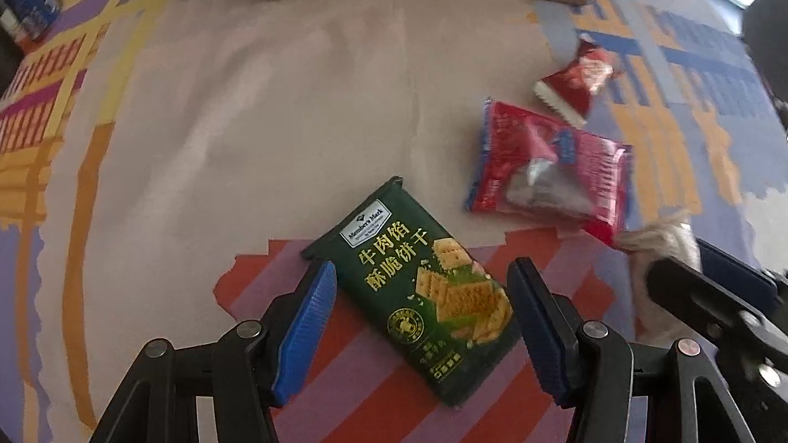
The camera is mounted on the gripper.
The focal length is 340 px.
The real-world width of the green cracker packet at 411,278 is close to 4.5 cm.
The distance between the lens and the green cracker packet at 411,278 is 12.5 cm.
